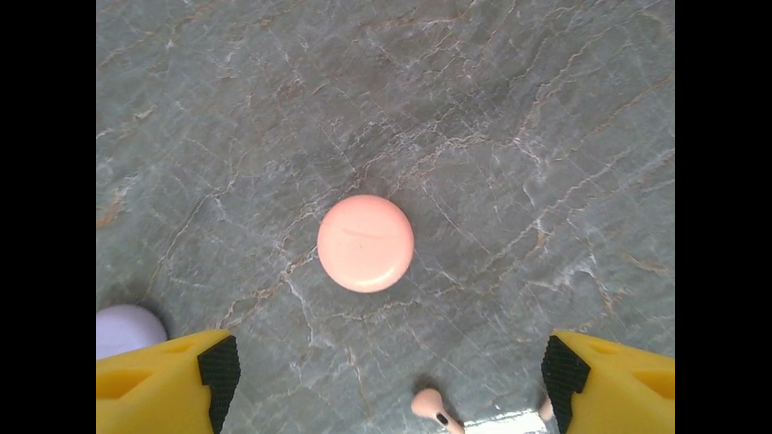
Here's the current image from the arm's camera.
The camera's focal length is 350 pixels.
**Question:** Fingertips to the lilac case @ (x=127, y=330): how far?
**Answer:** 174 millimeters, roughly.

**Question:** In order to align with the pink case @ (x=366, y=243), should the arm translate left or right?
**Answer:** The pink case @ (x=366, y=243)? left.

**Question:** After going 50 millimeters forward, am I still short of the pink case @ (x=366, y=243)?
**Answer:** Yes

